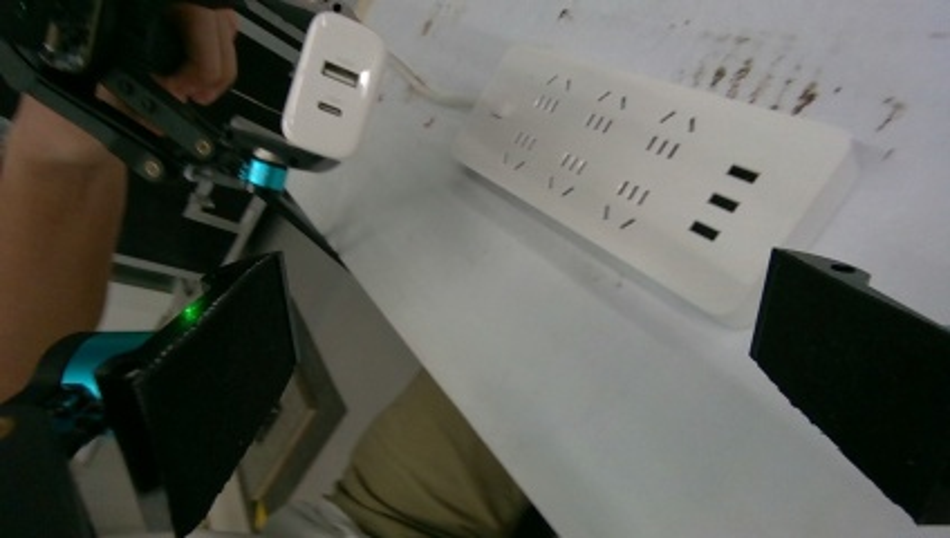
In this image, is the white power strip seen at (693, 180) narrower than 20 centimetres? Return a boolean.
True
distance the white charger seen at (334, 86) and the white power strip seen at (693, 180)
Around 15.6 centimetres.
